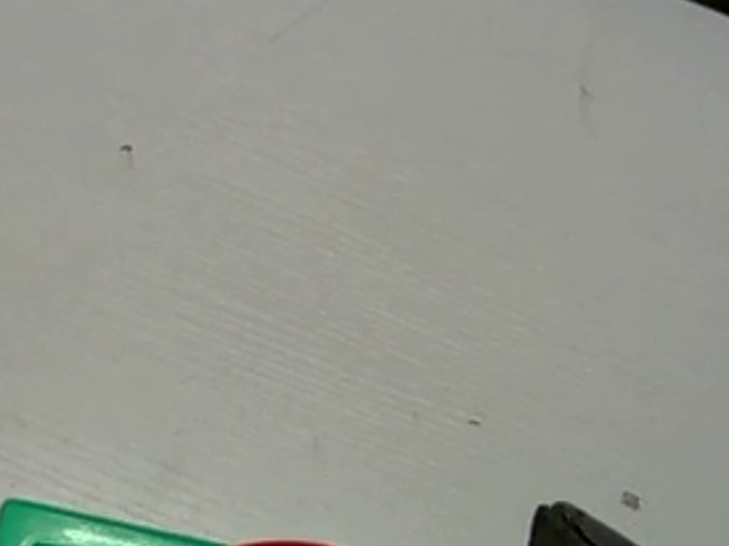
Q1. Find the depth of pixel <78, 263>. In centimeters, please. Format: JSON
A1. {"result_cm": 34.2}

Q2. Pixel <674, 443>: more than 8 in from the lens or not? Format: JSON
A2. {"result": true}

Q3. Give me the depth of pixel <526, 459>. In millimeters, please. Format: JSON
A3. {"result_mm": 332}

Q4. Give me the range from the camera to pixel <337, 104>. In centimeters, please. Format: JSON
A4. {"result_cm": 39.2}

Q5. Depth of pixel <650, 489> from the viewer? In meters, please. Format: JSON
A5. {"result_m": 0.334}

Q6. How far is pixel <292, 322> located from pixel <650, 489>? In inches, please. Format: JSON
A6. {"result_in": 5.0}

